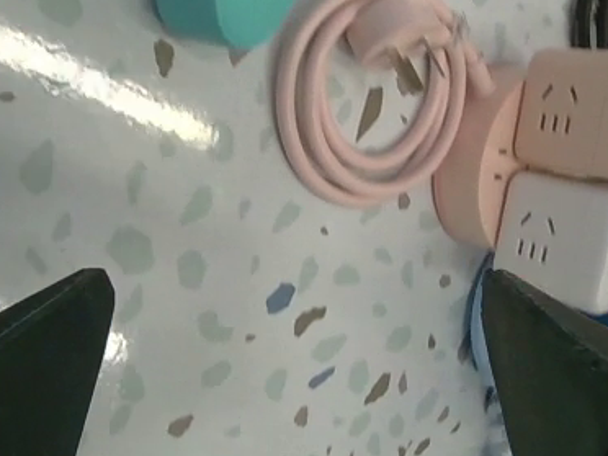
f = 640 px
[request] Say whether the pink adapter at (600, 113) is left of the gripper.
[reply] no
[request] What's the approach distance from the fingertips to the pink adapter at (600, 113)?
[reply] 127 millimetres
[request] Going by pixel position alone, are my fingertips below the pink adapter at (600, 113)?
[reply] yes
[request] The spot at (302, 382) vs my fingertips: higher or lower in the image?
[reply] lower
